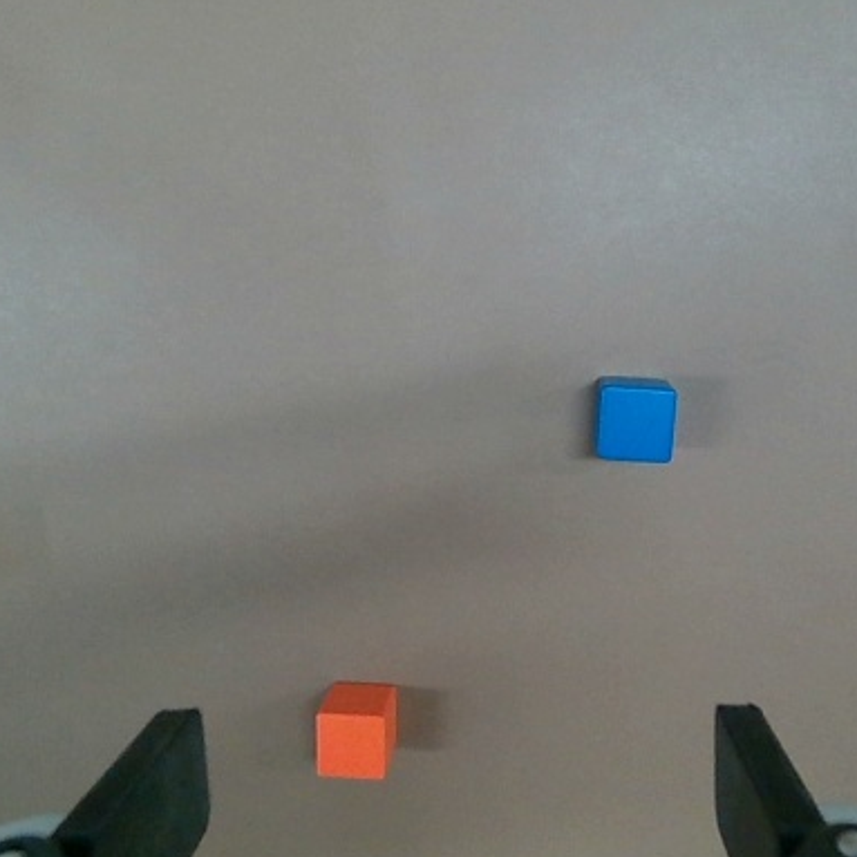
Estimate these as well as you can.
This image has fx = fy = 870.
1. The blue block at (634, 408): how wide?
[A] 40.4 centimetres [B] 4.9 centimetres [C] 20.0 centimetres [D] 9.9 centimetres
[B] 4.9 centimetres
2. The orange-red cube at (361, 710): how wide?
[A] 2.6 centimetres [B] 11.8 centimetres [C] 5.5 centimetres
[C] 5.5 centimetres
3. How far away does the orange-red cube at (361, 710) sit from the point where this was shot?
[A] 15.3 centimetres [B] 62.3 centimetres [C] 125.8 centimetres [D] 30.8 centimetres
[B] 62.3 centimetres
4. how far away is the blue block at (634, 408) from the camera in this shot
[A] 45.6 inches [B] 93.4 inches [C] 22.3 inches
[C] 22.3 inches
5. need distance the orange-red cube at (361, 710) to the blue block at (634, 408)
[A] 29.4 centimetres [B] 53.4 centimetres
[A] 29.4 centimetres
